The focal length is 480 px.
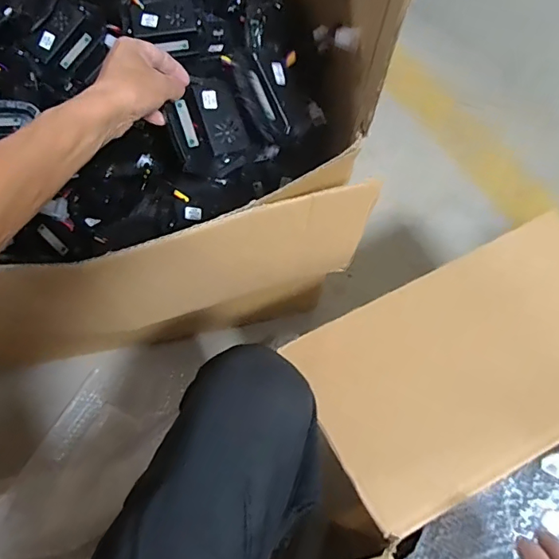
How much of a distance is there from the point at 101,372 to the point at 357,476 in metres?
0.559

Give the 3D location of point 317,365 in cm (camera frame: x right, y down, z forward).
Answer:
(3.9, 9.4, 57.2)

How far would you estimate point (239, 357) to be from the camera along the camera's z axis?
461 mm

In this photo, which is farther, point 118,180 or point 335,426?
point 118,180

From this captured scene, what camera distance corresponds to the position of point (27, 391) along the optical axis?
87.4cm

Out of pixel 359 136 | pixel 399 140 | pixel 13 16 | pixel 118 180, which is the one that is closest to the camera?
pixel 359 136

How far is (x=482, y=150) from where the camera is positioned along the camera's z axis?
3.987 feet

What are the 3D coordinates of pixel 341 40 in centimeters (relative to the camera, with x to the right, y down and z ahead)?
(6.6, -26.2, 51.0)

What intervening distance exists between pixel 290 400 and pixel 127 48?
0.368 meters

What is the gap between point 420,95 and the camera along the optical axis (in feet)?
4.194

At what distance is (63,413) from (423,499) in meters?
0.635

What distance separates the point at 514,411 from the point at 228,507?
0.293 metres

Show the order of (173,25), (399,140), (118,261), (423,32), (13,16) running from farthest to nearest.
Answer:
(423,32) > (399,140) > (173,25) > (13,16) > (118,261)

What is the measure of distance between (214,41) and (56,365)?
2.084ft

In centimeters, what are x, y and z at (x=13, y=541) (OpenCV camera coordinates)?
(-40.1, 38.7, 73.3)

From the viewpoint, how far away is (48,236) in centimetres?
62.4

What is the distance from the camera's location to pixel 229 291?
61.2 cm

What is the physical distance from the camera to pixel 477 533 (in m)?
0.545

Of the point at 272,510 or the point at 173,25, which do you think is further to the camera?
the point at 173,25

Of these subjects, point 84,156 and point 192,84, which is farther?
point 192,84

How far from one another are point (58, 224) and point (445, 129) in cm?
99.3

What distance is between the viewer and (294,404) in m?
0.457

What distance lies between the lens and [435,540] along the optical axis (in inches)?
19.65
